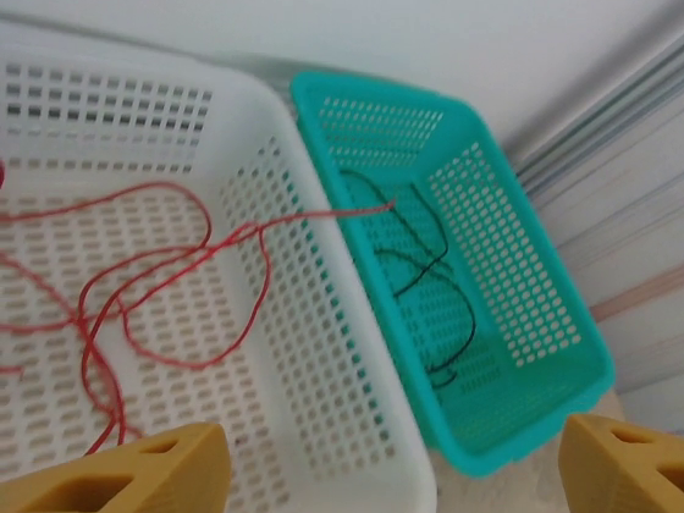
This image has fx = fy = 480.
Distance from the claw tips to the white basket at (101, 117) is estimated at 33.3cm.
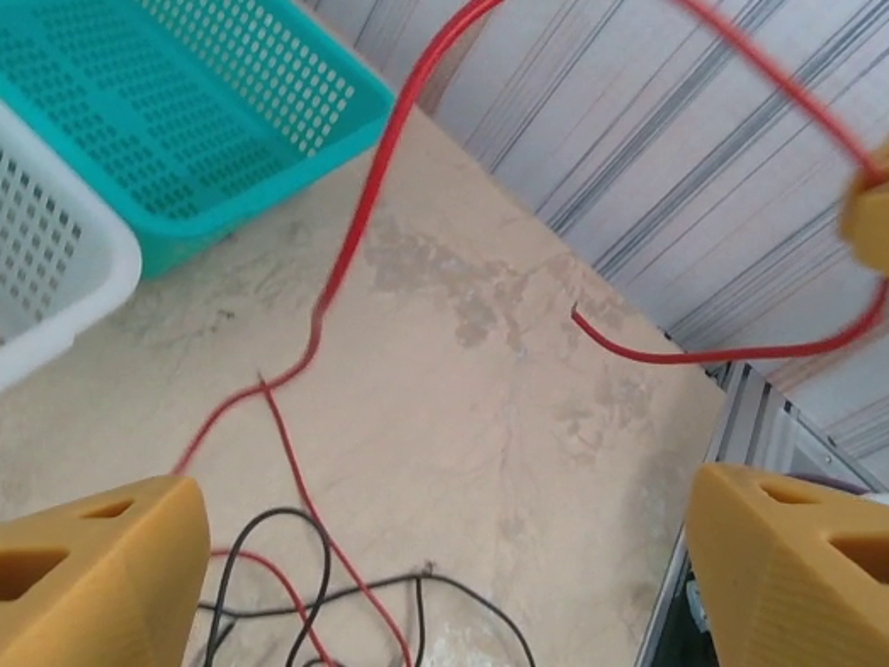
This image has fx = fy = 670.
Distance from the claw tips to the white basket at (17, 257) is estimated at 36.8cm.
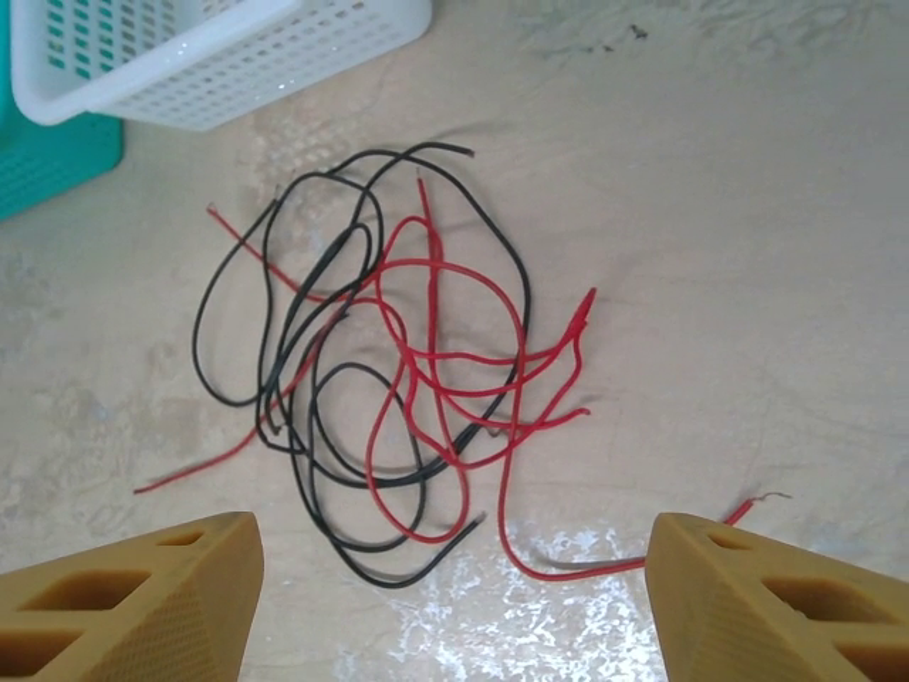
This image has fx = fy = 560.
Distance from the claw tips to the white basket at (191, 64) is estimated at 28.0cm.
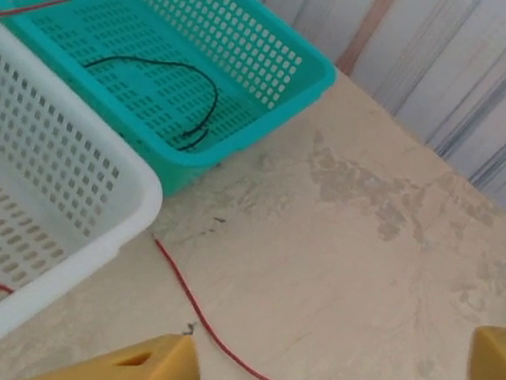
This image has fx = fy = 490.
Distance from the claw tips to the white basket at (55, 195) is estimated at 37.7cm.
